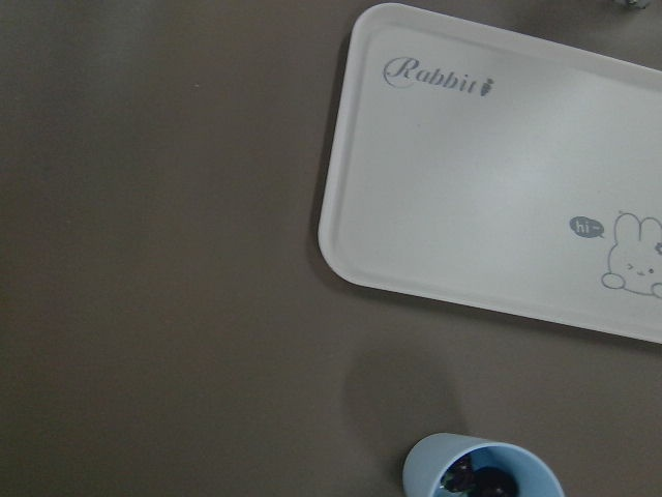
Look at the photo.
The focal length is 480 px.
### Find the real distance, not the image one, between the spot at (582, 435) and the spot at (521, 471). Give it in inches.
About 3.5 inches

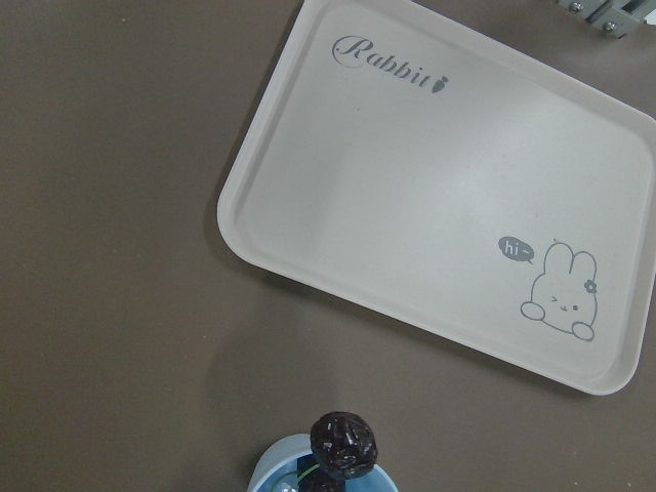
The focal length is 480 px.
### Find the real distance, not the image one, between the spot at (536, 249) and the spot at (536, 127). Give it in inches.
About 3.7 inches

